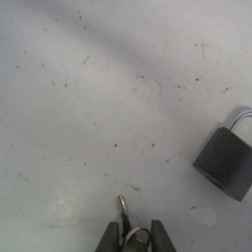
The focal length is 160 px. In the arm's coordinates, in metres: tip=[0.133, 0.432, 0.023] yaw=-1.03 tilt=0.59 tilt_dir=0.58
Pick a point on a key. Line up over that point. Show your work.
Key: at (134, 248)
Spot straight below the gripper: (131, 229)
Gap right in the image: about 0.001 m
Gap up in the image: about -0.008 m
Image right, in the arm's axes = (cos(yaw), sin(yaw)) = (cos(-1.03), sin(-1.03)) = (0.515, -0.857)
Image up, in the arm's axes = (-sin(yaw), cos(yaw)) = (0.857, 0.515)
Move = gap right * image right + gap up * image up = 0.001 * (0.515, -0.857) + (-0.008) * (0.857, 0.515) = (-0.006, -0.005) m
Goal = tip + move = (0.133, 0.432) + (-0.006, -0.005) = (0.127, 0.427) m
Distance to move = sqrt((-0.006)^2 + (-0.005)^2) = 0.008 m
Lined up already (within 0.02 m)? 0.008 < 0.02, so yes
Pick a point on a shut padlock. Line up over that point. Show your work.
Shut padlock: at (228, 160)
Spot straight below the gripper: (131, 229)
Gap right in the image: about 0.055 m
Gap up in the image: about 0.038 m
Image right, in the arm's axes = (cos(yaw), sin(yaw)) = (cos(-1.03), sin(-1.03)) = (0.515, -0.857)
Image up, in the arm's axes = (-sin(yaw), cos(yaw)) = (0.857, 0.515)
Move = gap right * image right + gap up * image up = 0.055 * (0.515, -0.857) + 0.038 * (0.857, 0.515) = (0.061, -0.028) m
Goal = tip + move = (0.133, 0.432) + (0.061, -0.028) = (0.194, 0.404) m
Distance to move = sqrt(0.061^2 + (-0.028)^2) = 0.067 m
Lined up already (within 0.02 m)? 0.067 >= 0.02, so no
